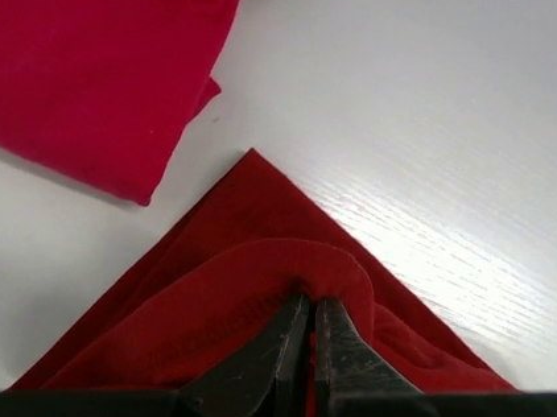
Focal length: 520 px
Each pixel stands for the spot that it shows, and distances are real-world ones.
The distance separating pixel 396,380 and pixel 89,288 is roughly 18.3 cm.
The segment joining pixel 98,108 and pixel 45,178 has a length of 5.0 cm.
The nearer to the camera, of pixel 324,81 and pixel 98,108, is pixel 98,108.
Along the camera's viewing axis, pixel 75,25 is 20.5 cm out.
The camera's distance to pixel 277,323 comes out to 11.5 cm.
For pixel 396,380 versus pixel 89,288, the deeper object is pixel 89,288.
Relative to the camera, pixel 45,178 sits at a depth of 23.6 cm.
